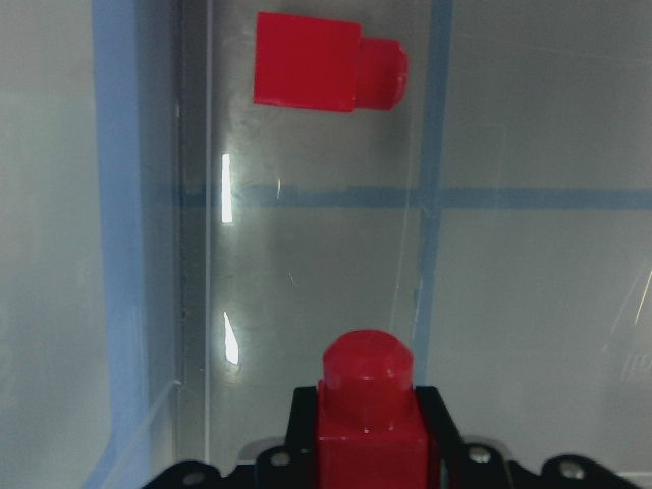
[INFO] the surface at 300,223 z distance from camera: 222 mm
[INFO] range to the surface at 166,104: 195 mm
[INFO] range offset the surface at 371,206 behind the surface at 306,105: 50 mm
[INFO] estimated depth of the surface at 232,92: 203 mm
